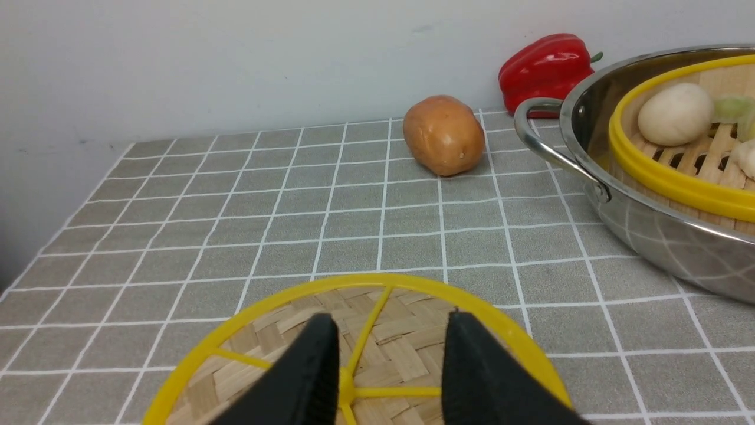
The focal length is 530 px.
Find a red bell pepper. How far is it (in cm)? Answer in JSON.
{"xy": [544, 71], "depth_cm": 48.1}
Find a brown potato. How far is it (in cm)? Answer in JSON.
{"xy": [444, 134], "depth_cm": 42.6}
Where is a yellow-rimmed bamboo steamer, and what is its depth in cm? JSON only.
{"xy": [659, 170], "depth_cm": 30.3}
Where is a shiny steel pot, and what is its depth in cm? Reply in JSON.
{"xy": [701, 251], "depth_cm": 27.5}
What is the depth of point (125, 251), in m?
0.432
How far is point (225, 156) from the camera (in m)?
0.547
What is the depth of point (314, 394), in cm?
8.5
